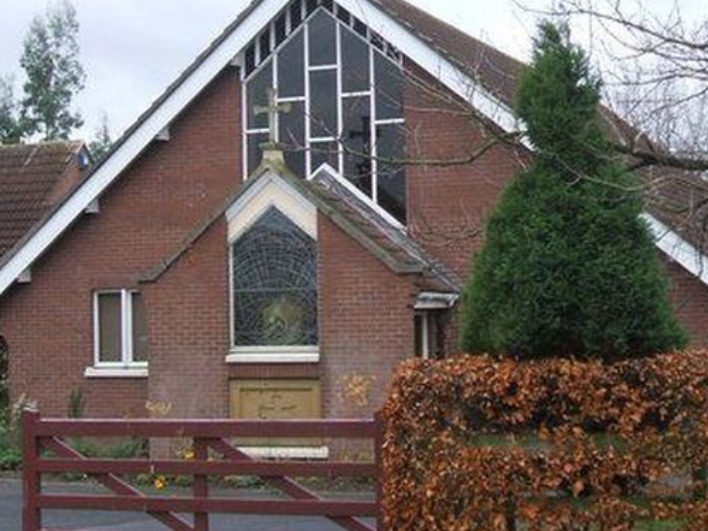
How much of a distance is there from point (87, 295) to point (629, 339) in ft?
47.2

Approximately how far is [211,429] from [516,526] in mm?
2431

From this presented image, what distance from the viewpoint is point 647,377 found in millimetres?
8912

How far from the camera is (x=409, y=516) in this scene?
9.53 m

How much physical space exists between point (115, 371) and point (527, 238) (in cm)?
1344

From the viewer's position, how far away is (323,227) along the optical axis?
57.9 ft

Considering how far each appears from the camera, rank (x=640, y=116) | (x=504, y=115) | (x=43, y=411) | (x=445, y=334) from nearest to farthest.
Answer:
(x=640, y=116)
(x=504, y=115)
(x=445, y=334)
(x=43, y=411)

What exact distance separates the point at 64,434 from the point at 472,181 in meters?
10.0

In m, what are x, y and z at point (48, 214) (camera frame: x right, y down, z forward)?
(-4.90, -0.83, 22.25)

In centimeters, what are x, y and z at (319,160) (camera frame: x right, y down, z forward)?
(-53, -160, 2091)

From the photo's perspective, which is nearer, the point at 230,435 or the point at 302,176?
the point at 230,435

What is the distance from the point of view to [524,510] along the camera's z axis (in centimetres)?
916

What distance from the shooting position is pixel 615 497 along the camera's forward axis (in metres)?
9.03

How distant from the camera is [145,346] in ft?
70.2

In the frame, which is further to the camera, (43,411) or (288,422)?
(43,411)

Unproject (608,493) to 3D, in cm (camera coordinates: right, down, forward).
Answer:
(169, 151, 904)

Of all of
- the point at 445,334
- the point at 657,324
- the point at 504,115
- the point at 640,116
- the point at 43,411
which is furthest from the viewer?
the point at 43,411

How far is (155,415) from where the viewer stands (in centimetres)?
1869

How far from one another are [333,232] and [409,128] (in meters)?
2.87

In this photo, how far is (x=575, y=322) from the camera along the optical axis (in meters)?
9.37

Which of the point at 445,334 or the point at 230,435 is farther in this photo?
the point at 445,334

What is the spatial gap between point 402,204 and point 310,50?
9.06ft

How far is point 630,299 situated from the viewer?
9.25 m
